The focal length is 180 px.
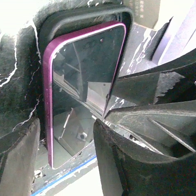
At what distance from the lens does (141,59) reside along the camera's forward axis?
9.11 inches

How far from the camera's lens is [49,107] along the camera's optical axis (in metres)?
0.12

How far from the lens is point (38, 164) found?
0.647 ft

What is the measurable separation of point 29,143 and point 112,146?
0.05 m

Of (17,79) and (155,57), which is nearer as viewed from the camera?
(17,79)

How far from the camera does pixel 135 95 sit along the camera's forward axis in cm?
20.1

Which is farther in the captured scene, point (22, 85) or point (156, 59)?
point (156, 59)

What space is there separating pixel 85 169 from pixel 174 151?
8.60 inches

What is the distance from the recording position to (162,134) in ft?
0.56

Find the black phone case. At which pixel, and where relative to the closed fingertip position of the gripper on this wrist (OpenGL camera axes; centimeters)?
(82,16), offset (1.8, 6.8, 3.9)

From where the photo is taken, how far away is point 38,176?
0.22 meters

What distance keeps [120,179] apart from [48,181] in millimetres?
224

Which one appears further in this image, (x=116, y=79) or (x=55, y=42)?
(x=116, y=79)

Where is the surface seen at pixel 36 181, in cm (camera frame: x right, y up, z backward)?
(-8.2, -11.1, -22.3)

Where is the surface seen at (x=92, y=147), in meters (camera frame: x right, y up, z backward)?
(-0.010, -0.086, -0.308)

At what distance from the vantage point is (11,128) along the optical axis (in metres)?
0.13

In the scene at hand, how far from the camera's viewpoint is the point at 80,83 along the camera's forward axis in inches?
5.28

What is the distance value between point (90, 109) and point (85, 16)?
0.09 m
